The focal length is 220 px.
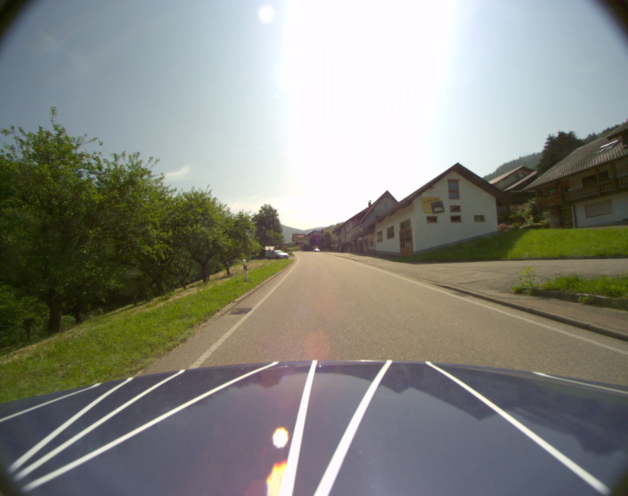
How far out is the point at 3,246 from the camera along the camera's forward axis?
5.77 metres

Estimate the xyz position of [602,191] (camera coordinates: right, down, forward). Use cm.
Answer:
(2716, -558, 2083)

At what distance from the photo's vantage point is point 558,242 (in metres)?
13.4

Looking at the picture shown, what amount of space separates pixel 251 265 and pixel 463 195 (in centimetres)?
2656

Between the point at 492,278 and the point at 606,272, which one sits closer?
the point at 606,272

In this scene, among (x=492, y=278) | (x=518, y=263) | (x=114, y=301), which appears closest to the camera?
(x=492, y=278)

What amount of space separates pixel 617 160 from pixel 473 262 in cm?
1719

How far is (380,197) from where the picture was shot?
4850 centimetres

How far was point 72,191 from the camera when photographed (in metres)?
5.72

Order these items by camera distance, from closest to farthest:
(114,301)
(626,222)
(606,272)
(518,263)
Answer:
(606,272) → (518,263) → (626,222) → (114,301)

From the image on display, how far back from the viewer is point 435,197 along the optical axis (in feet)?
72.3

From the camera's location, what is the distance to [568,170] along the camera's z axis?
2306 cm

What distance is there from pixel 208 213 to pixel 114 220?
12.4 ft

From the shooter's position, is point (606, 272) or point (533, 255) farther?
point (533, 255)

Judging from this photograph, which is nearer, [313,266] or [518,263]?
[518,263]

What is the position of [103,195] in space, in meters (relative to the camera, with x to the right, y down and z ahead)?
(-6.79, -1.77, 7.08)

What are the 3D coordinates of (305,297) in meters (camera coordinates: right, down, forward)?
(-0.35, 1.62, 7.70)

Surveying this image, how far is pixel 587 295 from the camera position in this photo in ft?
17.2

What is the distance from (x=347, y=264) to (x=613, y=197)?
24.9 metres

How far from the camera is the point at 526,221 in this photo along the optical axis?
30.1m

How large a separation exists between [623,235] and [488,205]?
11836 millimetres

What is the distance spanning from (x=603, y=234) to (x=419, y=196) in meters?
11.5

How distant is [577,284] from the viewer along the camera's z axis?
566cm
